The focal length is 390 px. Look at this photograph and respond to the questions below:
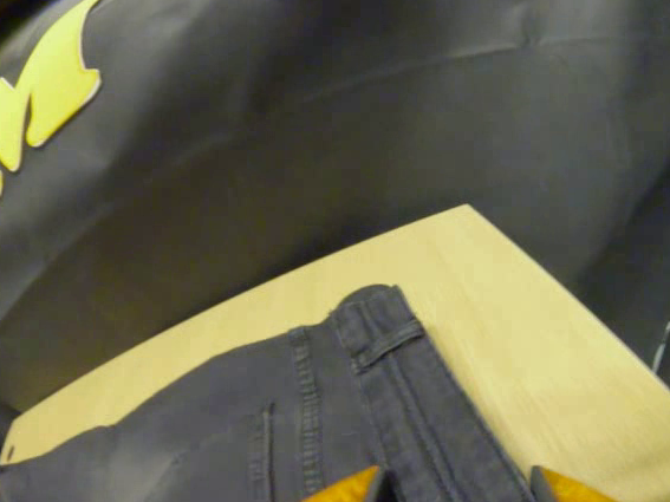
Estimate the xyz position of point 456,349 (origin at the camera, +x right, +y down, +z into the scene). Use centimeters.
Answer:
(6.6, 6.1, 19.3)

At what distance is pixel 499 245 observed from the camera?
290mm

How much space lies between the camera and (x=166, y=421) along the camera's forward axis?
0.235 metres

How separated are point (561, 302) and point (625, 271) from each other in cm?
36.1

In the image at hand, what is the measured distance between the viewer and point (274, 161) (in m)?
0.405

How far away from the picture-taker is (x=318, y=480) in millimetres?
137

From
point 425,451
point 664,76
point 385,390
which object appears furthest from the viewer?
point 664,76

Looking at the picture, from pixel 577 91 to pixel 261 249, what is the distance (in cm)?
42.4

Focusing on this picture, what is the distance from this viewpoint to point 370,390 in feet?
0.562

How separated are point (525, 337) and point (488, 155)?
0.975ft

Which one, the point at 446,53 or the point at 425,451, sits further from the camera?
the point at 446,53

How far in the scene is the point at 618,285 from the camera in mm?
431

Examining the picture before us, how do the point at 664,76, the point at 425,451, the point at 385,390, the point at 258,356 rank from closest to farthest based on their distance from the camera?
the point at 425,451
the point at 385,390
the point at 258,356
the point at 664,76

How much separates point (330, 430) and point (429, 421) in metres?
0.049

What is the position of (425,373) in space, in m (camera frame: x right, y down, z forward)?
(0.042, 0.067, 0.169)

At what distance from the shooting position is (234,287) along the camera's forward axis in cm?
47.0

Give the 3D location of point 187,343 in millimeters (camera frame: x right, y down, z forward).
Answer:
(-172, 104, 394)

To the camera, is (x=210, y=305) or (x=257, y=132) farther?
(x=210, y=305)

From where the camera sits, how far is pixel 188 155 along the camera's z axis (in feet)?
1.276

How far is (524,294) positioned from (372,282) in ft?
0.448

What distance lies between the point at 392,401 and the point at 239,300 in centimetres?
30.8

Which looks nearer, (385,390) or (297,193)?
(385,390)

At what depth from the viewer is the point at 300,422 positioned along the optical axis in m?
0.174
